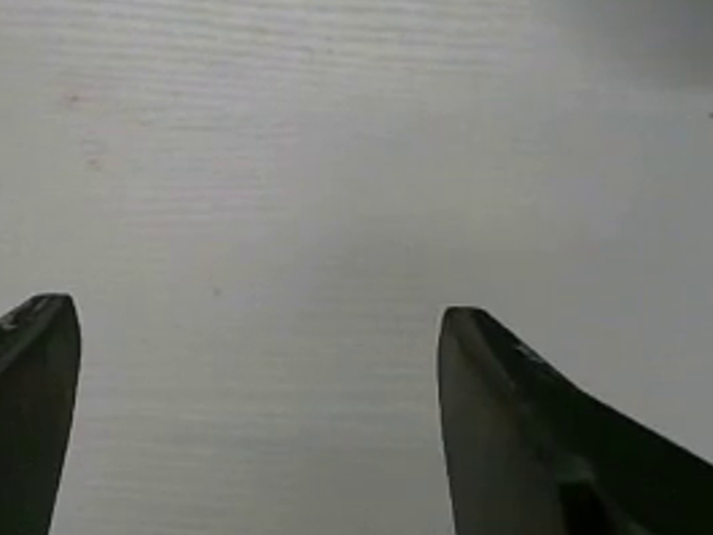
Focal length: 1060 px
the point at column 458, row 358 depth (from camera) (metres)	0.134
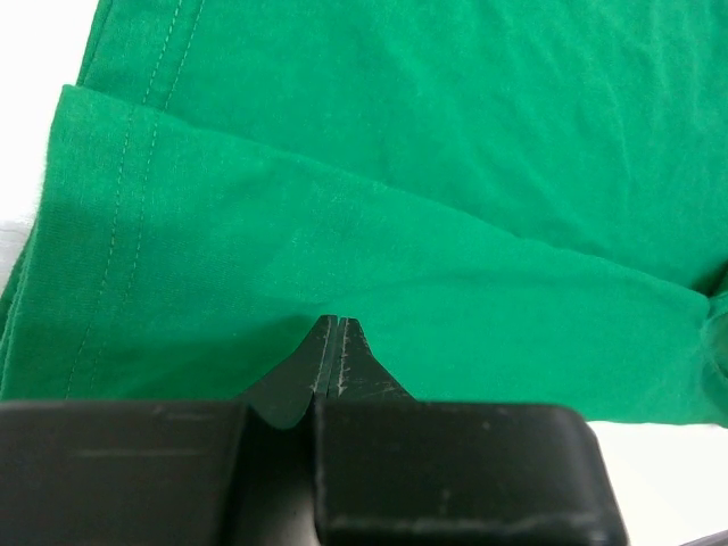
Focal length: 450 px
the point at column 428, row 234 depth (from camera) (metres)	0.179
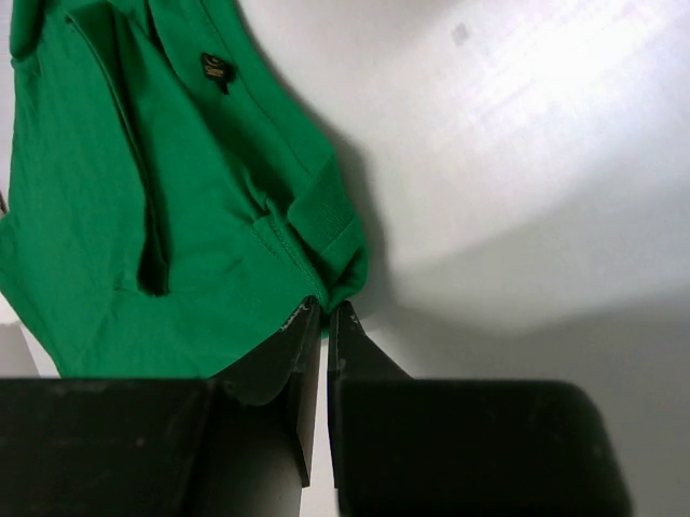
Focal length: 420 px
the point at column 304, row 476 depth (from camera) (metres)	0.098
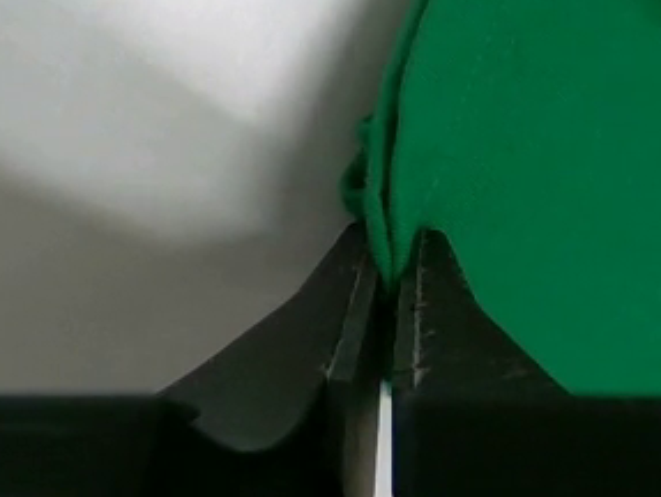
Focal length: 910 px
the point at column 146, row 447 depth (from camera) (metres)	0.042
